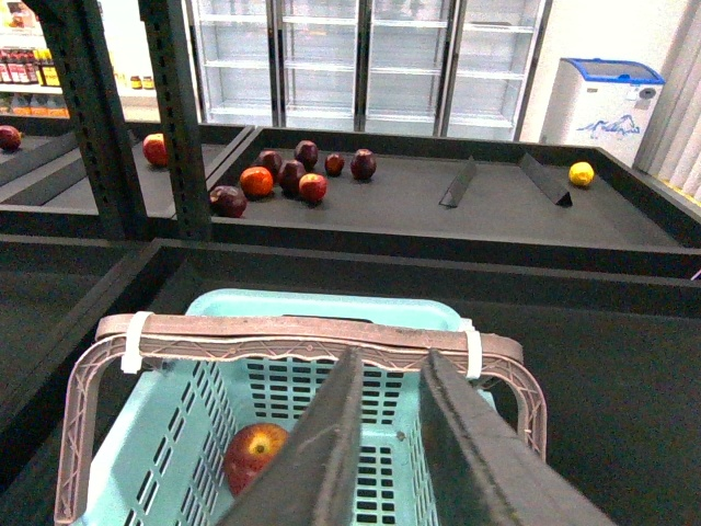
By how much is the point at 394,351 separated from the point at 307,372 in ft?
0.938

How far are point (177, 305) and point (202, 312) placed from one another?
0.336m

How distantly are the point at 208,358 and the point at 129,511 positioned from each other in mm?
156

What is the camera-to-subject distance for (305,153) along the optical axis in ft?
4.741

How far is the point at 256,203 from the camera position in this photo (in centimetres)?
122.7

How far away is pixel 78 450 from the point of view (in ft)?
0.867

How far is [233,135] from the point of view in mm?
1691

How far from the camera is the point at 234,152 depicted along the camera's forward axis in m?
1.360

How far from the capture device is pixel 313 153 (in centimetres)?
146.1

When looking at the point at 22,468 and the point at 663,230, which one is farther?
the point at 663,230

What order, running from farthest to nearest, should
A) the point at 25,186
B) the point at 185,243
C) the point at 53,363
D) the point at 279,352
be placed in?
the point at 25,186 > the point at 185,243 > the point at 53,363 > the point at 279,352

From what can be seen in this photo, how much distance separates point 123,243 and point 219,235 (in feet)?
0.621

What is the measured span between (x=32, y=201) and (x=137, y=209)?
54.5 centimetres

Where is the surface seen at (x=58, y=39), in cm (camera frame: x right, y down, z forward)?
(-44.7, -34.9, 66.5)

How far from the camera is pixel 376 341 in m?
0.264

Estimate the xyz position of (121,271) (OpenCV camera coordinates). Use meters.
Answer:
(-0.405, 0.006, 0.769)

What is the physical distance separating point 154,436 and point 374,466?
0.877 ft

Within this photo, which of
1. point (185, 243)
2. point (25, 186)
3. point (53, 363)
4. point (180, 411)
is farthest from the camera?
point (25, 186)

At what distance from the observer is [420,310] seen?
479mm

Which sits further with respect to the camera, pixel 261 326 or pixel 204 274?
pixel 204 274

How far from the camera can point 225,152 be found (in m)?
1.366

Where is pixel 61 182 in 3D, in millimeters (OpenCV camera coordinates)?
(-862, -255, 1297)

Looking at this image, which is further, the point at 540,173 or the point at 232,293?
the point at 540,173
